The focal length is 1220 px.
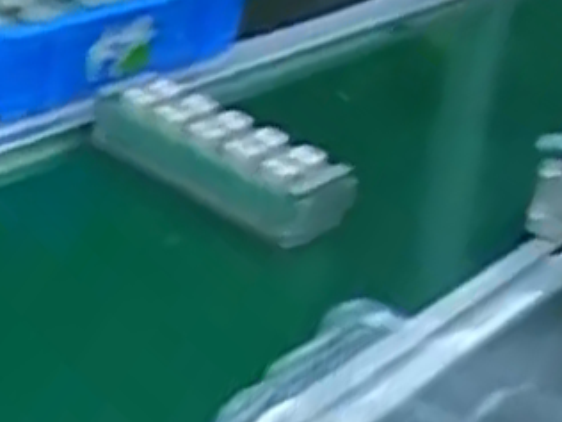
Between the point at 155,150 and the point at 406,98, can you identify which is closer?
the point at 155,150

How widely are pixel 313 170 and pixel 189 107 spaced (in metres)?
0.123

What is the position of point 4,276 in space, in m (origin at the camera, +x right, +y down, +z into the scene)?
(-0.203, 0.048, 0.890)

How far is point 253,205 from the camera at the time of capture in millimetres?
819

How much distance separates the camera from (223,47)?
1.071 metres

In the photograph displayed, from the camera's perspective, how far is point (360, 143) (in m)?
1.541

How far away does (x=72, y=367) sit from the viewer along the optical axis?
0.884 metres

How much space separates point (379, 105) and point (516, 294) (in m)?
0.727

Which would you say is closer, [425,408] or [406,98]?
[425,408]

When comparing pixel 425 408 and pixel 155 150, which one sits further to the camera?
pixel 155 150

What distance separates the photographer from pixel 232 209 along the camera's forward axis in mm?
835

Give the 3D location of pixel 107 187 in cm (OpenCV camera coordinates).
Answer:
(-12.6, -1.7, 88.4)

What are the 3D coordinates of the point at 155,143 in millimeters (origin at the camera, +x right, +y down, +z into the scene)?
(-90, -48, 869)

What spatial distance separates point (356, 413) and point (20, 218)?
35.6 cm

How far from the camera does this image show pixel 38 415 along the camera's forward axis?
901 mm

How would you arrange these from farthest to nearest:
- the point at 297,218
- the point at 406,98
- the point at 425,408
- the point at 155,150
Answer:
the point at 406,98
the point at 155,150
the point at 297,218
the point at 425,408

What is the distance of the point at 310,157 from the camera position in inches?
32.31

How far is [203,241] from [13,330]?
166 mm

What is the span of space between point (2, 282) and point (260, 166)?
0.224 meters

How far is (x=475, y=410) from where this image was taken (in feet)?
2.118

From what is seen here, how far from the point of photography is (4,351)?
2.960ft

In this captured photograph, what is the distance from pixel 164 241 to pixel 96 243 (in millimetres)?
52

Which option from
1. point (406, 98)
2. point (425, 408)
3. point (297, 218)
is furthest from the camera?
point (406, 98)
